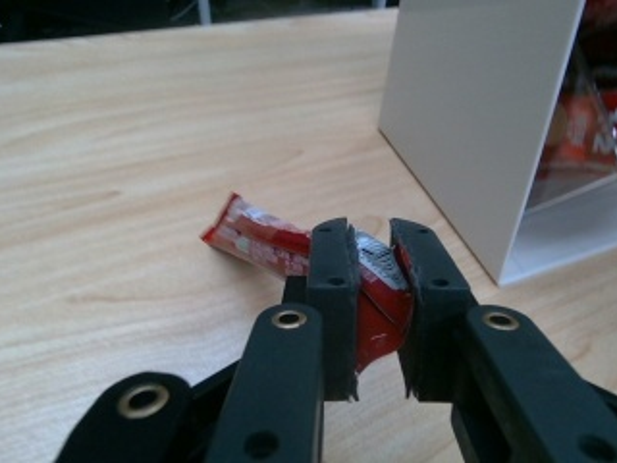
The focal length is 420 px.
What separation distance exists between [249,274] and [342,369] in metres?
0.107

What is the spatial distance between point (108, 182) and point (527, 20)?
19.6cm

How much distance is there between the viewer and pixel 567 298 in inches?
7.14

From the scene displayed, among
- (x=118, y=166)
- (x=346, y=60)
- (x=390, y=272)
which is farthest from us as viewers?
(x=346, y=60)

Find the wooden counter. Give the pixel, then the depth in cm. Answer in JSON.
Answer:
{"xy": [93, 145], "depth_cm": 23.2}

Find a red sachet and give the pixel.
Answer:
(301,251)

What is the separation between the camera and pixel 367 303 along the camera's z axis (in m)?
0.090

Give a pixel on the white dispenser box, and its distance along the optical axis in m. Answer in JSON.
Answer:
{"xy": [467, 116], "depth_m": 0.177}

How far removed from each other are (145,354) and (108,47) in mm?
244

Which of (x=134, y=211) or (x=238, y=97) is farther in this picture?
(x=238, y=97)

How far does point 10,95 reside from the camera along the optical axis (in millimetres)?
257

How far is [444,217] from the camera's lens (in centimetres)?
21.0

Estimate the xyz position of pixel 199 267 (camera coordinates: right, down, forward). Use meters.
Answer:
(-0.047, 0.015, 0.183)

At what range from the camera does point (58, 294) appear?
170 mm

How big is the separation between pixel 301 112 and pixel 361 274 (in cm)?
19.1

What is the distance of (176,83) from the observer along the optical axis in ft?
0.911

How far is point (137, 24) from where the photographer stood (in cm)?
139.0

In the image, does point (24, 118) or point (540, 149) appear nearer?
point (540, 149)

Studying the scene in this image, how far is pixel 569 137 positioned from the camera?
0.454 ft

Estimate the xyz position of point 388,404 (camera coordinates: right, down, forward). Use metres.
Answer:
(0.029, 0.062, 0.148)
